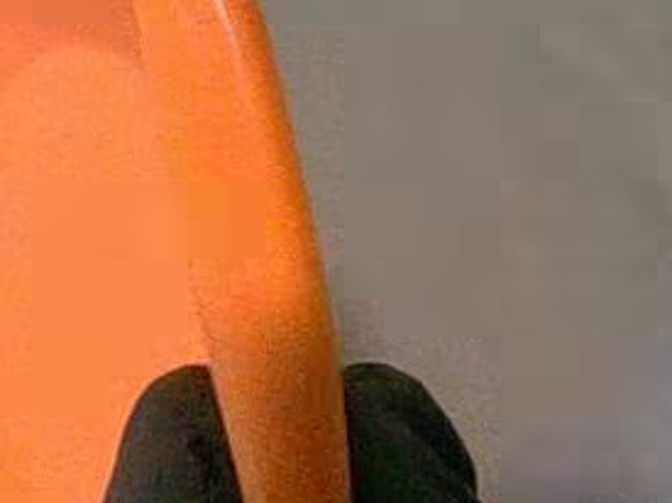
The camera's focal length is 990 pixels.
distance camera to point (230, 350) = 6.6 centimeters.
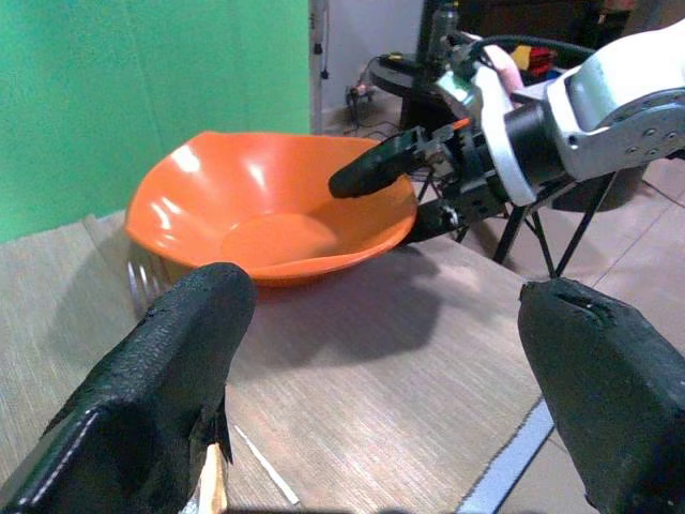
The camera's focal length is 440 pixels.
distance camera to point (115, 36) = 30.1 centimeters.
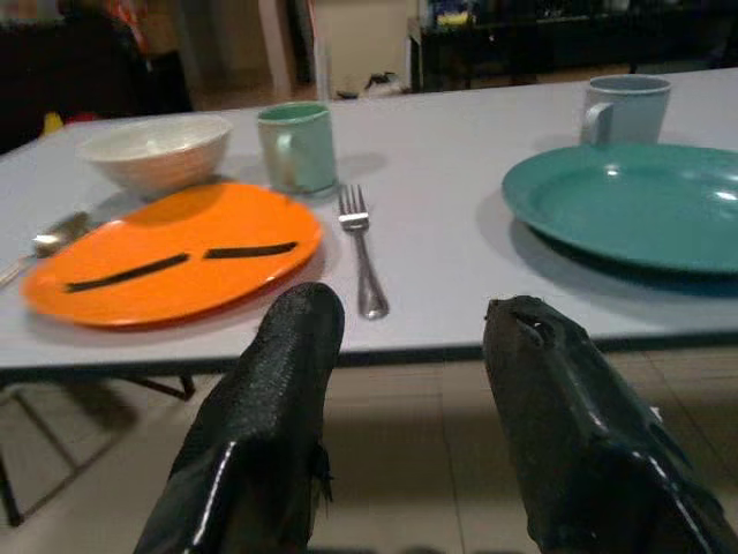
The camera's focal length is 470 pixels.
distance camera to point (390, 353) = 28.0 centimeters.
